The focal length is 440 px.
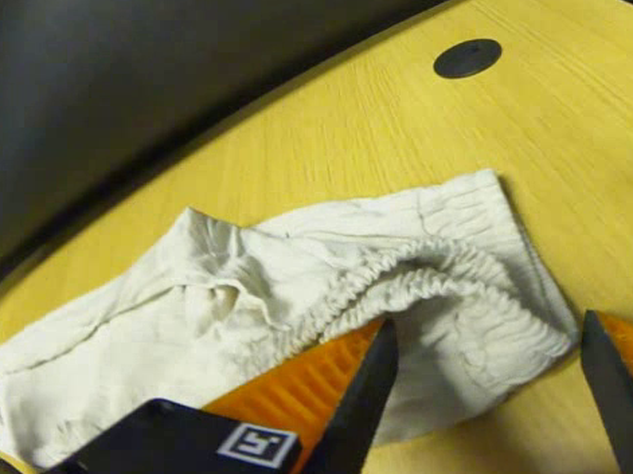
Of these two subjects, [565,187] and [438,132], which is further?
[438,132]

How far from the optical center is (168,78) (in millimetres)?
344

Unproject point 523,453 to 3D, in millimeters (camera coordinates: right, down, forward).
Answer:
(60, 91, 122)

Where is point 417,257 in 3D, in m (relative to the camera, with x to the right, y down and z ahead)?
(0.035, 0.008, 0.149)

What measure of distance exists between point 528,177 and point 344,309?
112 millimetres

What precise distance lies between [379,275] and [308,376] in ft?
0.166

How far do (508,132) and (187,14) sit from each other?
0.270 metres

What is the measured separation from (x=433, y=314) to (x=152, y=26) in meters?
0.318

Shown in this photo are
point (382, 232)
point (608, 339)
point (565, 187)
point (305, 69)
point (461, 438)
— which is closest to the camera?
point (608, 339)

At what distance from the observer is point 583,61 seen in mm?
200

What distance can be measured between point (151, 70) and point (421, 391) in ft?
1.112

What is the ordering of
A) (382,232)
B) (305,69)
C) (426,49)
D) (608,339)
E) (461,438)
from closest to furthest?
1. (608,339)
2. (461,438)
3. (382,232)
4. (426,49)
5. (305,69)

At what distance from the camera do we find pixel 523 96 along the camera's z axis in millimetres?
213

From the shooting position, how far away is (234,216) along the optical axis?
0.952 feet

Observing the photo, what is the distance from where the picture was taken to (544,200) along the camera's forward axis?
0.561 feet

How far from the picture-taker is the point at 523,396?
0.432 feet

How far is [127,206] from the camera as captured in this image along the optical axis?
1.347ft

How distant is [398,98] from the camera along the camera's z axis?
27.0 centimetres

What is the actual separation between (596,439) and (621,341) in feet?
0.149

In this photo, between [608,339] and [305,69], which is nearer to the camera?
[608,339]

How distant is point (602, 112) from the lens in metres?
0.175

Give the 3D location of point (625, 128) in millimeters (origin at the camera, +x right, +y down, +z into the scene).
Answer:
(148, -56, 162)

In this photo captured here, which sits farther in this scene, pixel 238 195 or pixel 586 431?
pixel 238 195
